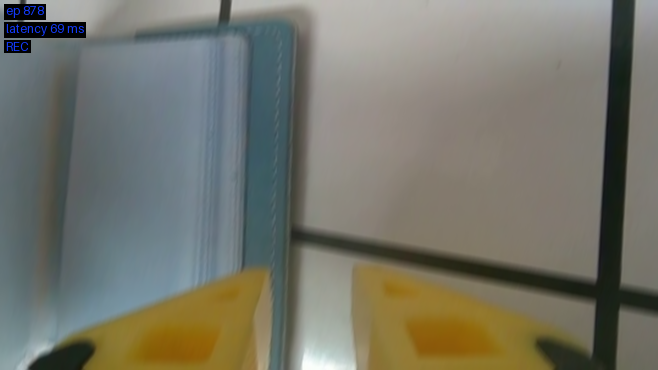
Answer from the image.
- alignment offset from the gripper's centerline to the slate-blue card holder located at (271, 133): left: 1.0 cm, up: 1.4 cm
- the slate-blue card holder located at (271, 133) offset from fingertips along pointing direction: 3.8 cm
